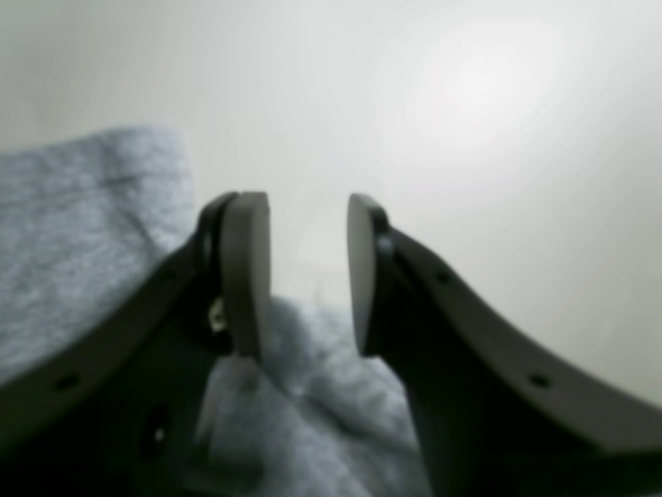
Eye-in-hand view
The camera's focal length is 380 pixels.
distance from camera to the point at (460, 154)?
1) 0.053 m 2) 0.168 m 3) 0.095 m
2)

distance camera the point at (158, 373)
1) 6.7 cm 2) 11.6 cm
1)

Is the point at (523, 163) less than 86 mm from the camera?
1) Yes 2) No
2)

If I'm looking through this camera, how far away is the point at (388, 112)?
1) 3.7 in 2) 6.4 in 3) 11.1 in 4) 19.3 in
2)

